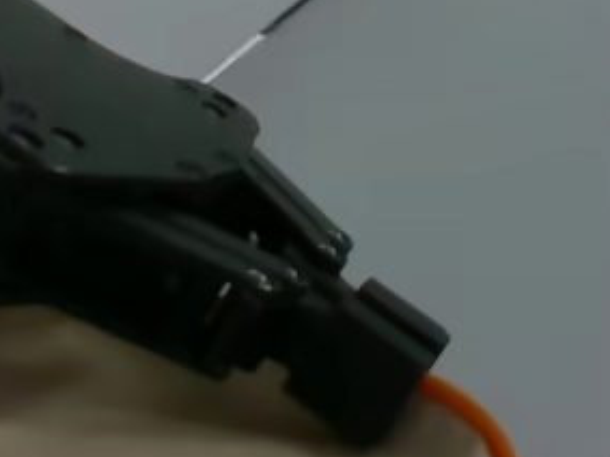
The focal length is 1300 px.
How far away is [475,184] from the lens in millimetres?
692

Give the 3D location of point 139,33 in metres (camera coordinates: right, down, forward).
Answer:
(-0.103, -0.122, 0.812)

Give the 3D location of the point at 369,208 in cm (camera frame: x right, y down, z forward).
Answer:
(3.6, -1.1, 71.6)

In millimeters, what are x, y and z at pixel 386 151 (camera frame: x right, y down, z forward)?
(46, -43, 735)

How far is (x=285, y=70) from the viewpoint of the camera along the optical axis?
0.813 meters

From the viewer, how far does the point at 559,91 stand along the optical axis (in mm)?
702

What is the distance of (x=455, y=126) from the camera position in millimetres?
722

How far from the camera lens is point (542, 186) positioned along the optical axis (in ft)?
2.201

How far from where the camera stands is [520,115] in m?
0.705

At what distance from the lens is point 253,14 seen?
2.751 ft

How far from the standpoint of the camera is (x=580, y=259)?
24.97 inches

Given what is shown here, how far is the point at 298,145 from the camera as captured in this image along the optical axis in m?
0.769
